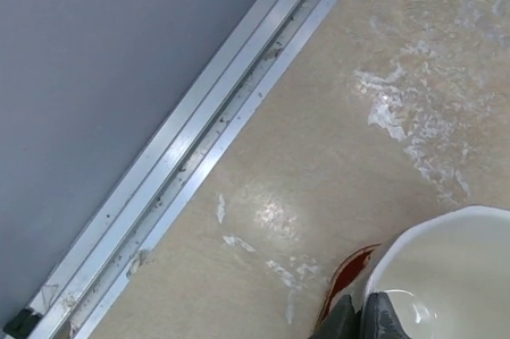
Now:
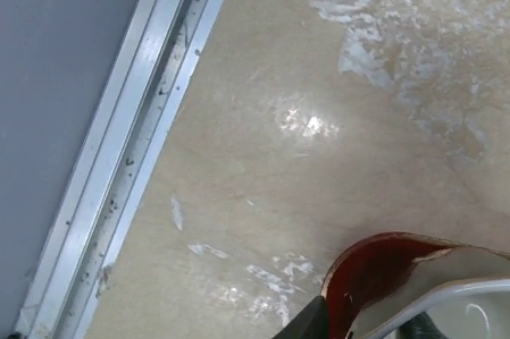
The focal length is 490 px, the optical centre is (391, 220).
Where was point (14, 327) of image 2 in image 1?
[29, 302]
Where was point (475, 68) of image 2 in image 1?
[466, 137]
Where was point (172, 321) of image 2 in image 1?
[193, 300]
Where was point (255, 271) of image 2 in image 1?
[273, 266]
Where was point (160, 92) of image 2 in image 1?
[221, 120]
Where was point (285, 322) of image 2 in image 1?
[291, 315]
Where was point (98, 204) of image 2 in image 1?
[148, 199]
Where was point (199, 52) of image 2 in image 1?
[263, 94]
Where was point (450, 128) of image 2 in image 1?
[443, 177]
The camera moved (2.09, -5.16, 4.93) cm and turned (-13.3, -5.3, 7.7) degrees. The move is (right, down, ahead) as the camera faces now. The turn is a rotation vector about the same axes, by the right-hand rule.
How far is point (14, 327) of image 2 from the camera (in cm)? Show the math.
In image 1: (29, 302)
Lens distortion: too large to triangulate
Depth by eye ≈ 25.3 cm
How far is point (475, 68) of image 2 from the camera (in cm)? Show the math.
In image 1: (466, 137)
Lens distortion: small
With the camera's turn undone = (466, 137) rotated by (13.3, 5.3, -7.7) degrees = (499, -3)
Disparity in y = -3 − 68 = -71 px
Pixels from centre = -3 − 220 = -223 px
Depth = (focal length × move down − pixels from centre × move ahead) ÷ disparity = (490 × (-5.16) − (-223) × 4.93) ÷ (-71) = (-2528.4 − (-1099.39)) ÷ (-71) = -1429.01 ÷ (-71) = 20.1 cm
